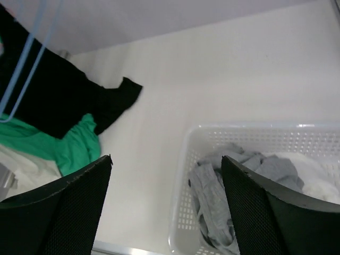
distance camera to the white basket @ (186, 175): 42.4 centimeters
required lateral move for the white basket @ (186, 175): right
